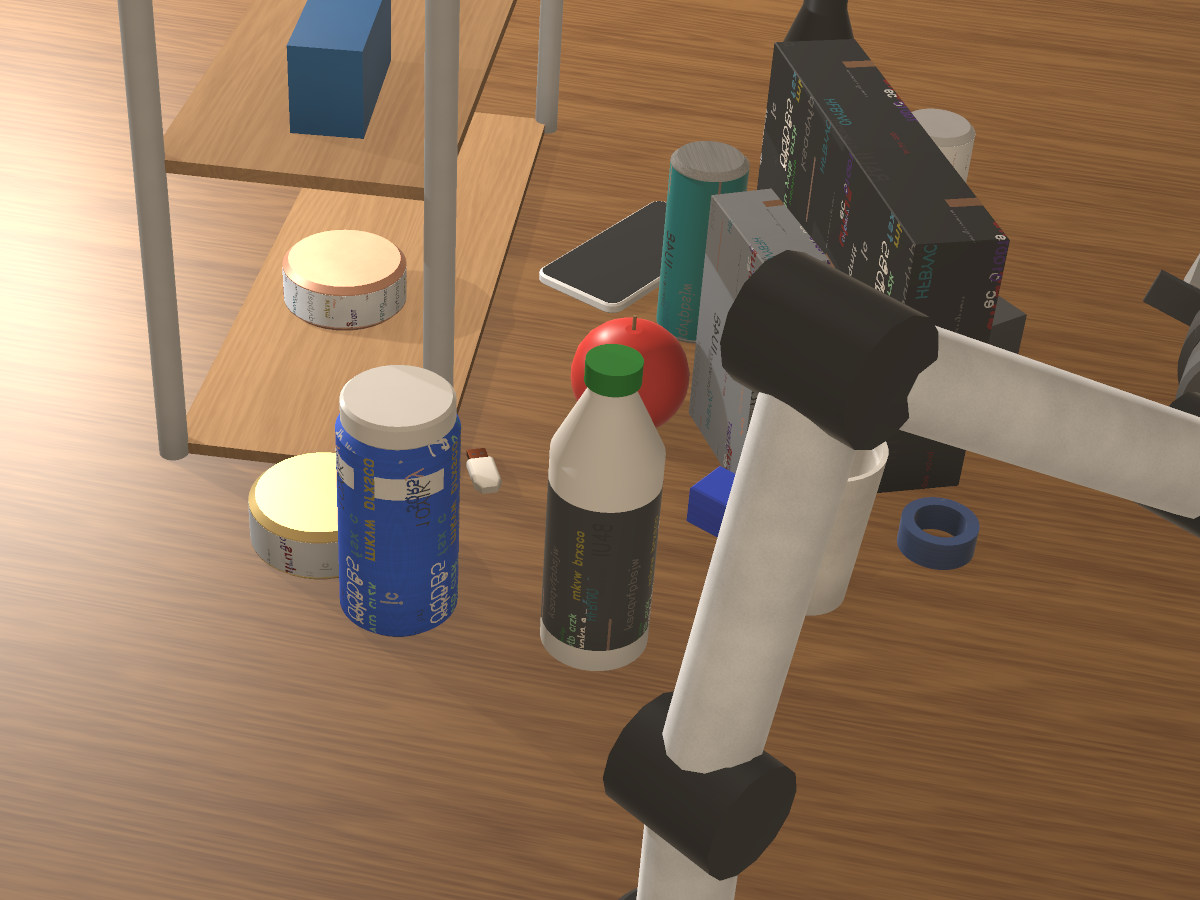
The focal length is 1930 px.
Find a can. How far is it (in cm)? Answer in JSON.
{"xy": [689, 228], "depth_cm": 129.5}
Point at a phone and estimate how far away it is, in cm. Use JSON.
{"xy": [613, 262], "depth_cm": 141.7}
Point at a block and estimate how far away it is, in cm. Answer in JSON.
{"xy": [338, 66], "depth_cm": 110.1}
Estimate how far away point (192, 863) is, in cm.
94.4
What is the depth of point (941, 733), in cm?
104.9
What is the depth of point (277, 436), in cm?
121.9
